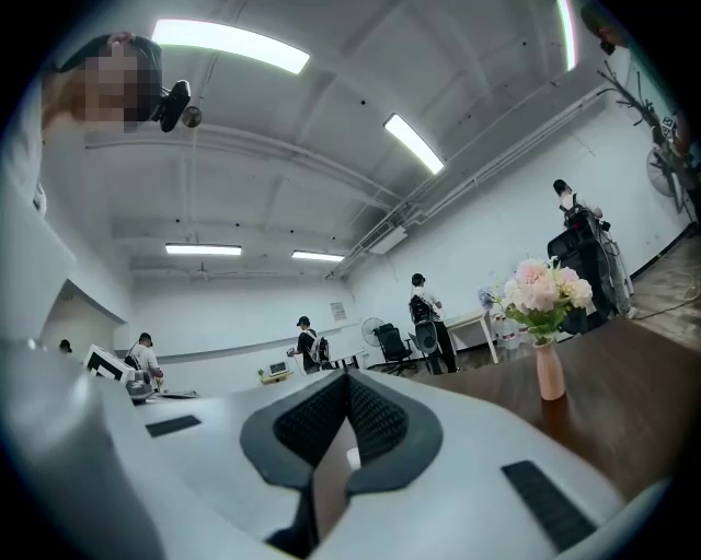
> Seen from the camera, which is farther off, the spot at pixel (448, 202) or the spot at pixel (382, 232)?
The spot at pixel (382, 232).
> Seen from the camera, which is farther off, the spot at pixel (403, 147) or the spot at pixel (335, 219)?
The spot at pixel (335, 219).
> I'm wondering how far the spot at pixel (314, 196) is from the spot at pixel (448, 202).
2.35 meters.
> Camera distance of the spot at pixel (472, 229)?
2.54 meters.
> Estimate how far from the lens the spot at pixel (387, 187) is.
2.87 meters.
> What's the distance to the spot at pixel (314, 196) from the camera position?
2.56 meters.
